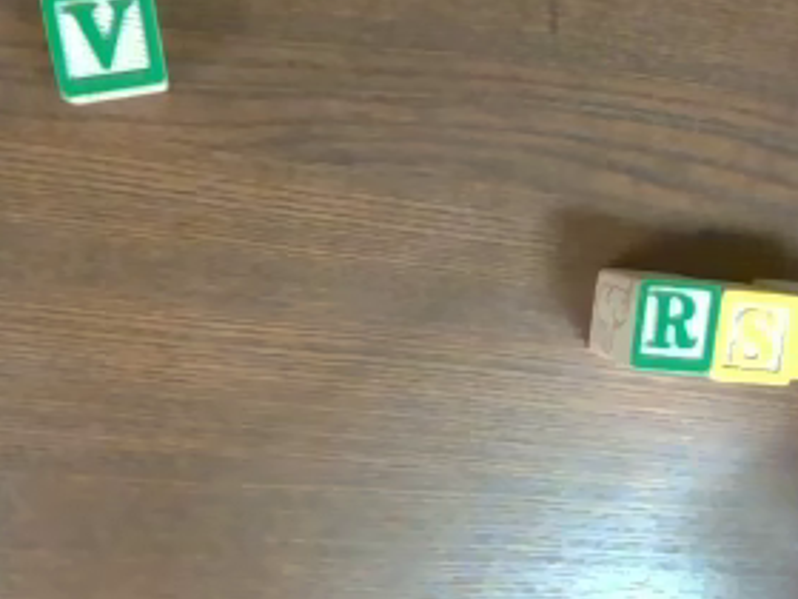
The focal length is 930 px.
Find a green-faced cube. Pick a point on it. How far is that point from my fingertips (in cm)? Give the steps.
Where the fingertips would meet: pixel (371, 580), depth ≈ 9.5 cm
Green-faced cube: pixel (98, 12), depth ≈ 25.7 cm
Ahead = object depth − fingertip depth = 25.7 − 9.5 = 16.2 cm
Right of the fingertips ≈ -7.8 cm
Down from the fingertips ≈ -10.0 cm
Total distance = √(ahead² + right² + down²) = √(16.2² + (-7.8)² + (-10.0)²) = 20.6 cm
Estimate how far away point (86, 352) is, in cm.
29.5
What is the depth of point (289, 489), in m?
0.313
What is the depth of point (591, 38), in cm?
31.9
